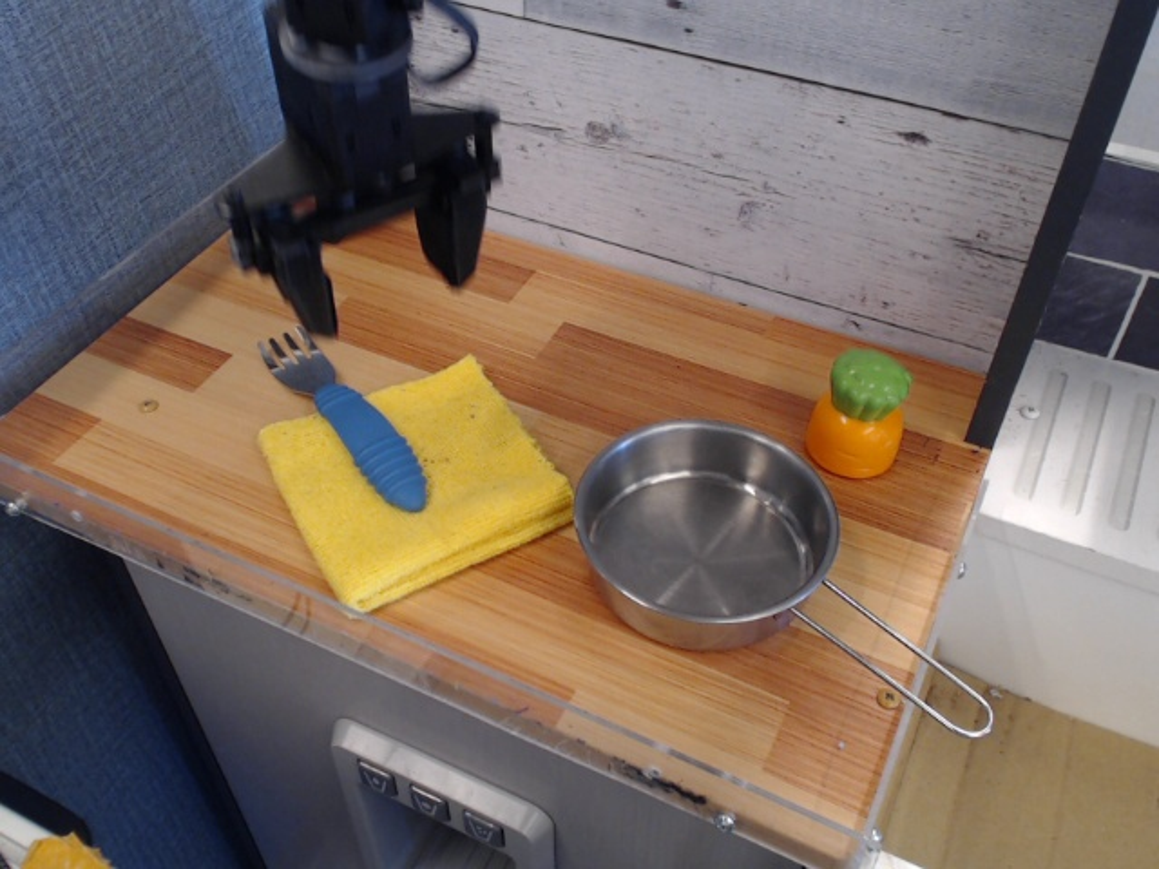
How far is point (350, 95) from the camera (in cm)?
33.8
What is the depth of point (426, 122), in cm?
38.3
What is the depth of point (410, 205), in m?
0.391
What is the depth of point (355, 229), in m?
0.384
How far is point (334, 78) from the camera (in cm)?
32.6
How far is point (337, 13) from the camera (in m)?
0.319
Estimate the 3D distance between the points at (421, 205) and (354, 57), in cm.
7.4
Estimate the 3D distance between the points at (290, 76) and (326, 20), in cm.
4.0
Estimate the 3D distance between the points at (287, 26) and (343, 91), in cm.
2.7
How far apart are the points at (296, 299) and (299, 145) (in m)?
0.052
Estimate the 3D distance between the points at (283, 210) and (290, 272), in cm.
2.1
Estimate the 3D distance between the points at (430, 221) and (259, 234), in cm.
7.2
